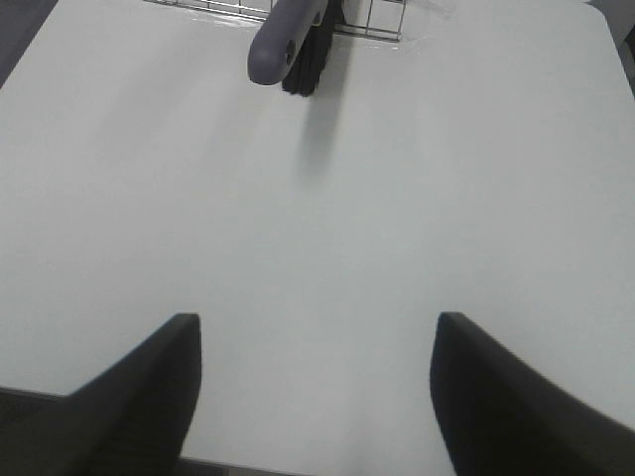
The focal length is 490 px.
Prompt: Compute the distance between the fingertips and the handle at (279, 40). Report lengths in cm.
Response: 26.5 centimeters

